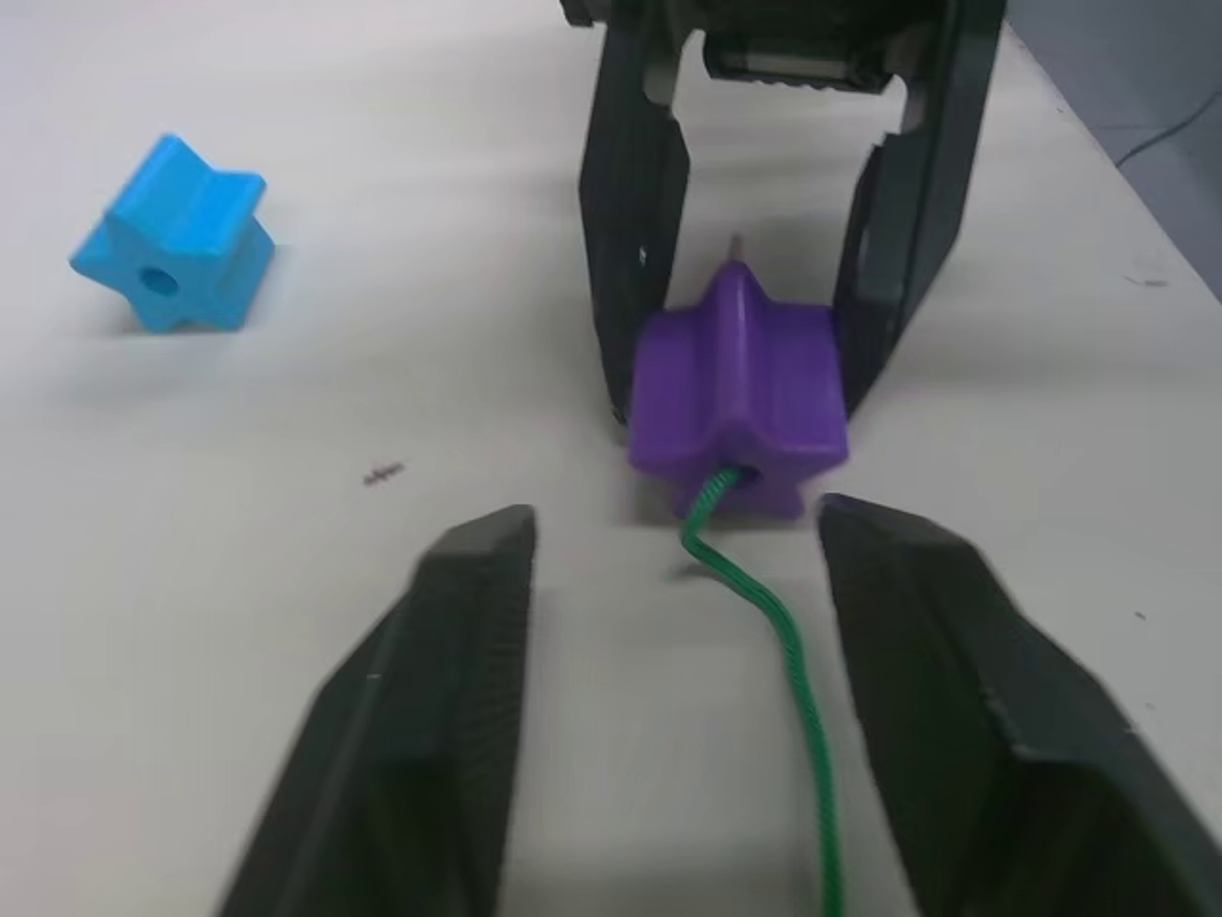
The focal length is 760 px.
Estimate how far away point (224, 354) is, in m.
0.164
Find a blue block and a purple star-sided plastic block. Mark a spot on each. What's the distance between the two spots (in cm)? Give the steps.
Blue block: pixel (180, 243), depth: about 15.1 cm
Purple star-sided plastic block: pixel (736, 383), depth: about 10.4 cm
Gap in the image plane: about 10.9 cm
Depth gap = 15.1 - 10.4 = 4.7 cm
Total distance = sqrt(gap in the image plane^2 + depth gap^2) = sqrt(10.9^2 + 4.7^2) = 11.9 cm
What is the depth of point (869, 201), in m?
0.115
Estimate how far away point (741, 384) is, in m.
0.103
